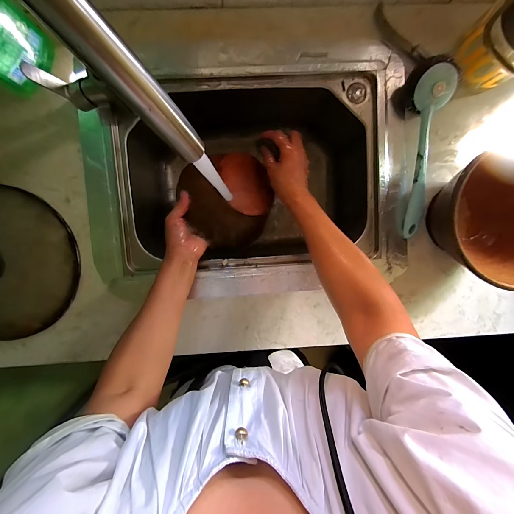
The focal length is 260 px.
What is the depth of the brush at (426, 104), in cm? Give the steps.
Edge pixels: (449, 62), (403, 237)
Actual size across the view ~ 29.9 cm
Apparent size = sqrt((449 - 403)**2 + (237 - 62)**2) = 181 px
Depth = focal length * actual size / apparent size = 260 * 29.9 / 181 = 43.0 cm
